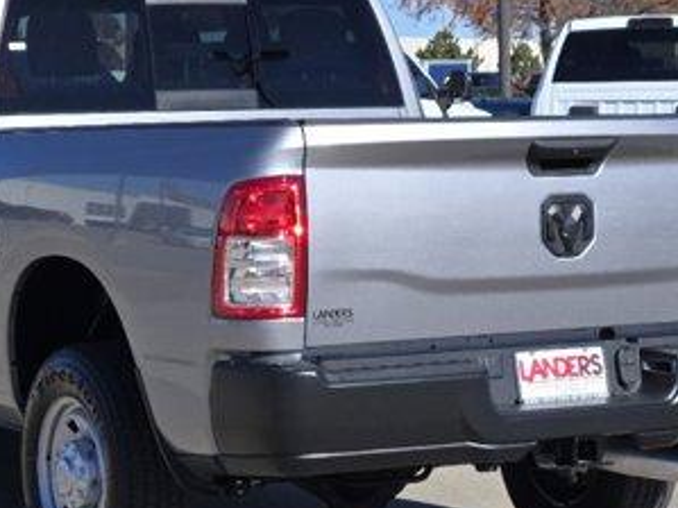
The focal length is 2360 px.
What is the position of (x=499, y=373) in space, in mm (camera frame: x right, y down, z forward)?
(451, 334, 6666)

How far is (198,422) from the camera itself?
650 cm

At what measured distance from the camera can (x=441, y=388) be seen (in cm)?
650

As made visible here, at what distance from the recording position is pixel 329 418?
20.9 ft

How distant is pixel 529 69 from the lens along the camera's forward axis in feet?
231

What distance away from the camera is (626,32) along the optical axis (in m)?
19.7

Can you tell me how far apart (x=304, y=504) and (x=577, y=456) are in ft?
7.44

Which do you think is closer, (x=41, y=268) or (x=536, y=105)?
(x=41, y=268)

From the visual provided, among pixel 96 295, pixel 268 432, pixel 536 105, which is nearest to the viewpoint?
pixel 268 432

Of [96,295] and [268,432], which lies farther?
[96,295]

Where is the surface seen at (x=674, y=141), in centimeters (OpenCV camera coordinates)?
(98, -33, 698)

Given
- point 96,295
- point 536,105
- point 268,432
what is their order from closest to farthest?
point 268,432
point 96,295
point 536,105

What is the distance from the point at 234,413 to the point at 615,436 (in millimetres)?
1238

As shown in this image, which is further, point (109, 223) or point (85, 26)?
point (85, 26)

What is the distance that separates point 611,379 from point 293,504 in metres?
2.44

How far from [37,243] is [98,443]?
67 cm

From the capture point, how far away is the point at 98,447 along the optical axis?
275 inches

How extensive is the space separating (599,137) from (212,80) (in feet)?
6.88

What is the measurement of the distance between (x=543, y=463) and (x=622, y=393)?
31cm

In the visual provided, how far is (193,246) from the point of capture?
21.3 feet

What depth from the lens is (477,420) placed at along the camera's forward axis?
6586 millimetres

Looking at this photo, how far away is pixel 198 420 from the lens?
650 centimetres

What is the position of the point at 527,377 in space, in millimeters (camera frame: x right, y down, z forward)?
(531, 349, 6722)
